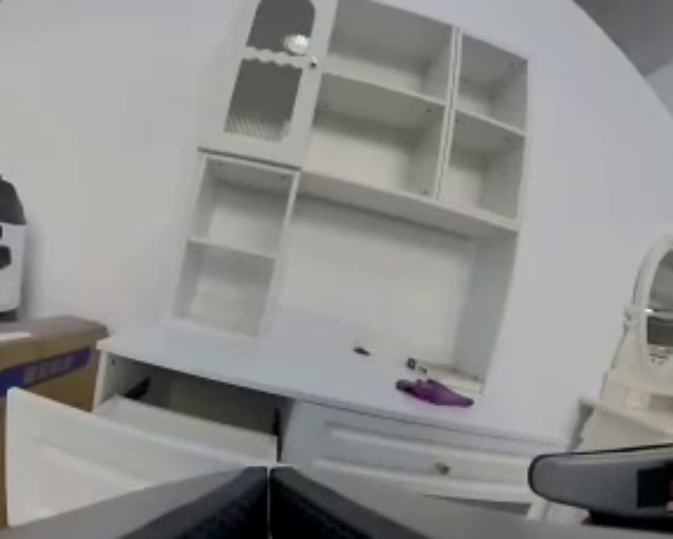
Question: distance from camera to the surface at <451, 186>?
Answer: 1295 mm

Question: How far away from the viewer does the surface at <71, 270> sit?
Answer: 1040 mm

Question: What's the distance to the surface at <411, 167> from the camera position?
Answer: 1251 mm

